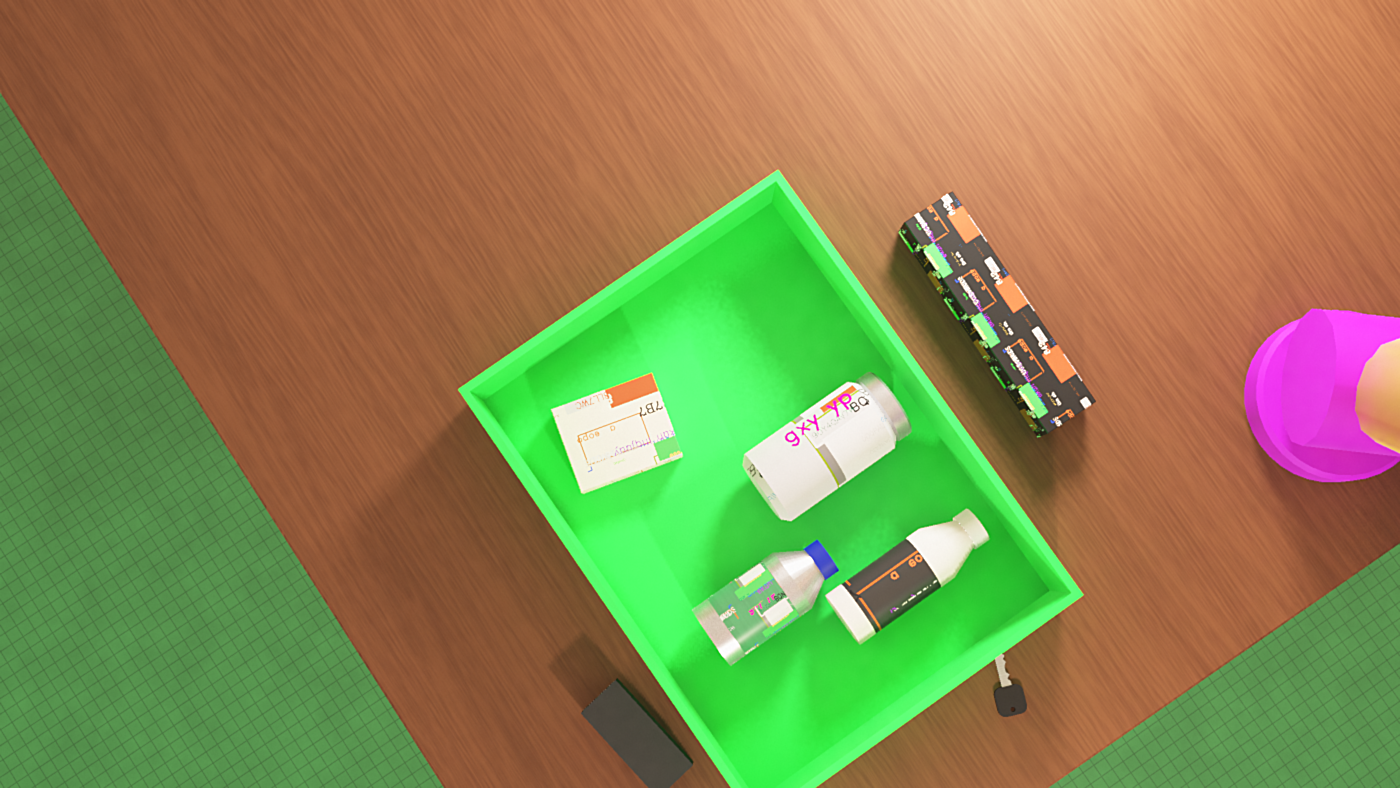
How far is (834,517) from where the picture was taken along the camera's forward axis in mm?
1231

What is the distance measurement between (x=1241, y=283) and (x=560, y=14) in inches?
23.87

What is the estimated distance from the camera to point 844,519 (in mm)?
1231

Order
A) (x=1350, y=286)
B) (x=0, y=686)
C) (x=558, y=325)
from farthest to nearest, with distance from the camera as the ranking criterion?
(x=0, y=686) > (x=1350, y=286) > (x=558, y=325)

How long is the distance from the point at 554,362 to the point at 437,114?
0.23 m

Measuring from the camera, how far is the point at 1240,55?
4.181ft

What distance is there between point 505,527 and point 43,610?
1184 mm

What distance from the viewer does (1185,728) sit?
210.9 centimetres

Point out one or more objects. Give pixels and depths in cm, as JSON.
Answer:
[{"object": "box", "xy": [996, 315], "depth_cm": 121.3}, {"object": "bottle", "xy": [905, 575], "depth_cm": 118.0}]

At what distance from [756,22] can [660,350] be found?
0.946ft

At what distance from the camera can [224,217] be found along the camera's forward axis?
1.26 m

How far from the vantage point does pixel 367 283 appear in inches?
49.34

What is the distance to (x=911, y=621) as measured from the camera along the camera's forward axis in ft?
4.01

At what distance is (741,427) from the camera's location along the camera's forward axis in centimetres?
123.8

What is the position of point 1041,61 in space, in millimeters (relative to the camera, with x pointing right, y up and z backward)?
(285, 277, -1274)

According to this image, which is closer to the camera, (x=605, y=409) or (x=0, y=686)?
(x=605, y=409)

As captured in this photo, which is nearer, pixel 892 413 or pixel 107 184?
pixel 892 413

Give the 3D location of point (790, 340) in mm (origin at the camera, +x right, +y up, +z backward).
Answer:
(74, 44, -1246)
